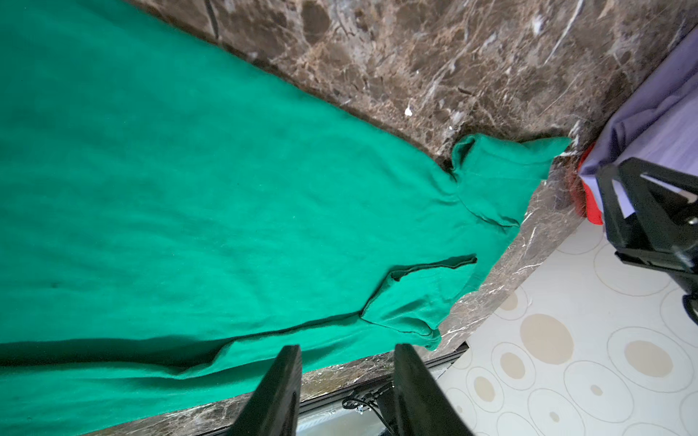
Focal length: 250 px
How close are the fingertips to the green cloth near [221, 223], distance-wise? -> 4.8 inches
